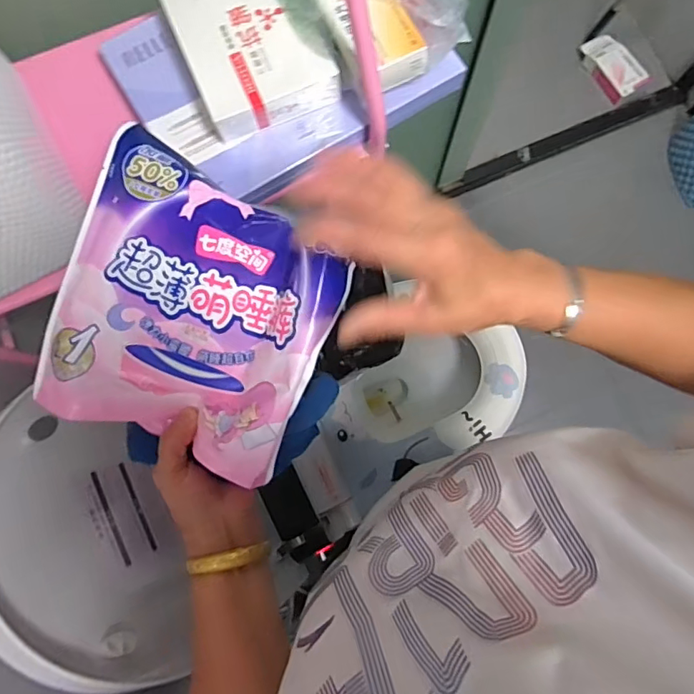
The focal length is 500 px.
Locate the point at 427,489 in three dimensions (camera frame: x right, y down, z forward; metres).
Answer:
(0.054, 0.094, 0.333)

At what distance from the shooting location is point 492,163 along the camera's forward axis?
1.421m

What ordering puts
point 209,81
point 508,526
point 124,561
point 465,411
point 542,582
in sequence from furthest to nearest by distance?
1. point 465,411
2. point 124,561
3. point 209,81
4. point 508,526
5. point 542,582

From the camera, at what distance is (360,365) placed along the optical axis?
0.601 metres

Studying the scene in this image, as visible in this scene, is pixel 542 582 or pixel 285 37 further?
pixel 285 37

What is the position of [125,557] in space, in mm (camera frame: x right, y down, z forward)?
(-237, 226, 559)

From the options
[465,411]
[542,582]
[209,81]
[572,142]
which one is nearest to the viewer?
[542,582]

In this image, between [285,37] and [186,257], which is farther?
[285,37]

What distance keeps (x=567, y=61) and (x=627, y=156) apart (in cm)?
35.0

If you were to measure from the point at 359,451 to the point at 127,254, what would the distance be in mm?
614

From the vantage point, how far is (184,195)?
387mm

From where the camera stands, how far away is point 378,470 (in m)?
0.904

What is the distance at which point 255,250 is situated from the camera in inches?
15.17

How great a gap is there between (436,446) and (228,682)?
2.057 feet

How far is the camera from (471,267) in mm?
291

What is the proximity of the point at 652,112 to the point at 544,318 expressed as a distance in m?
1.538

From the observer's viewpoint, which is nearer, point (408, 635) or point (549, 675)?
point (549, 675)

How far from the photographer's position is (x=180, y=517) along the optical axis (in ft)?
1.308

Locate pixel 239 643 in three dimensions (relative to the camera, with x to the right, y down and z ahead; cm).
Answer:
(-7.5, 20.8, 36.4)

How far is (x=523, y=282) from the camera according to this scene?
1.025 feet

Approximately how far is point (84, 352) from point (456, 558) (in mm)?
295

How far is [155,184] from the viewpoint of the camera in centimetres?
38.7

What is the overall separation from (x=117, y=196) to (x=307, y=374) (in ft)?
0.656
